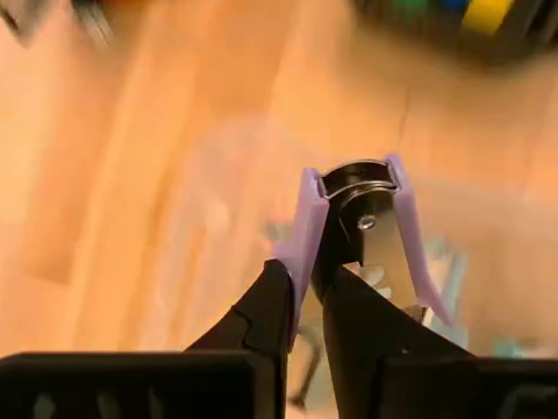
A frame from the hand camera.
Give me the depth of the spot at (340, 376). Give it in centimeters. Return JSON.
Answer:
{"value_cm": 8.4}
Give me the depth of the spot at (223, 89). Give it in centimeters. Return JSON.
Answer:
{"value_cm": 22.9}
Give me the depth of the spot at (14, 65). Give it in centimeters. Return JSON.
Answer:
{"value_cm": 25.7}
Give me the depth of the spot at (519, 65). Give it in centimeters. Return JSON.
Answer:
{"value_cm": 20.2}
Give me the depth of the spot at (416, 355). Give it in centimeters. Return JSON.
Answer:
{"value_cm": 5.8}
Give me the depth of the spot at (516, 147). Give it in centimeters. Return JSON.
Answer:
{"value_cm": 19.8}
